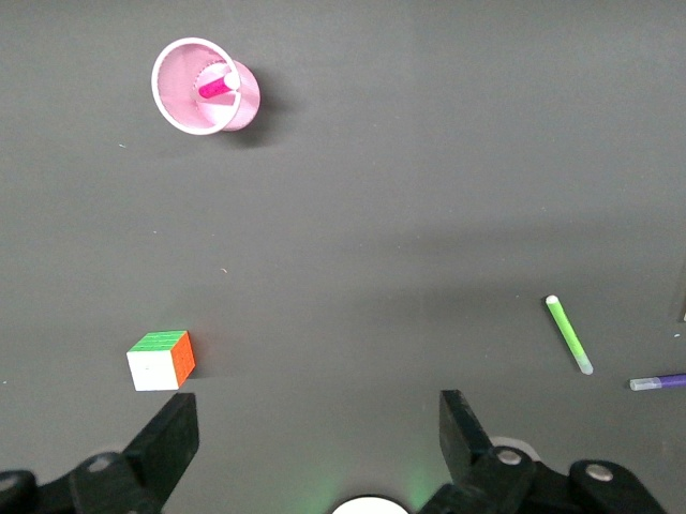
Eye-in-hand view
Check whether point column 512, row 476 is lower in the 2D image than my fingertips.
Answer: yes
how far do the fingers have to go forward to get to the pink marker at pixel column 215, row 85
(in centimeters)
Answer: 29.2
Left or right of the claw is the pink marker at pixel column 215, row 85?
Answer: left
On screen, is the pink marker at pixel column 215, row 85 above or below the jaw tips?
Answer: above
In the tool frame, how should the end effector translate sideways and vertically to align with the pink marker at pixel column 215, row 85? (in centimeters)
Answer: 12.8 left / 22.4 up
